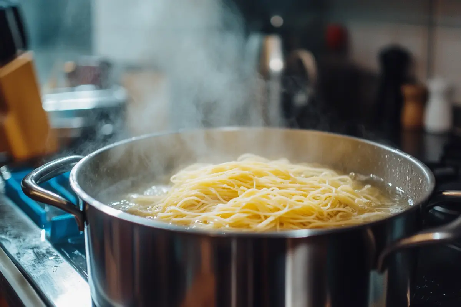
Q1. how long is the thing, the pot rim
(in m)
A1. 0.249

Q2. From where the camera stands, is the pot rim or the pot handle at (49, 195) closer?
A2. pot rim

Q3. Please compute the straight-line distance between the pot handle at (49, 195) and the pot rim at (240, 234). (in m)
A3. 0.170

